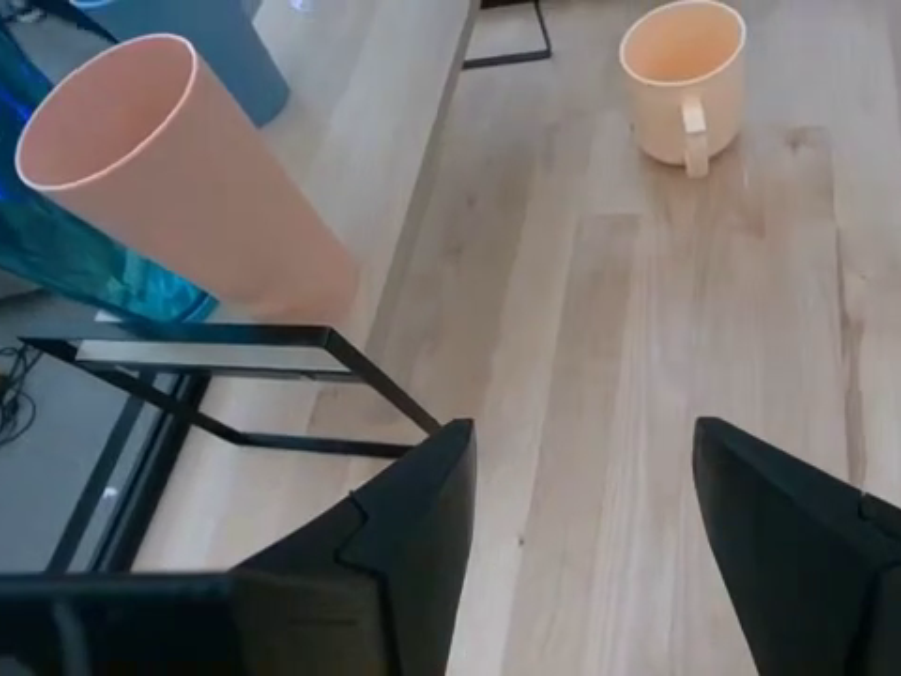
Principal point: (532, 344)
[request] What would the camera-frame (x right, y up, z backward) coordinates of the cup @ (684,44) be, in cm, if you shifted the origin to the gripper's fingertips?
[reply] (10.5, 24.5, -34.7)
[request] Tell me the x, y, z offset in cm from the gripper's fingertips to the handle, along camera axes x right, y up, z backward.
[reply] (9.8, 17.9, -29.9)
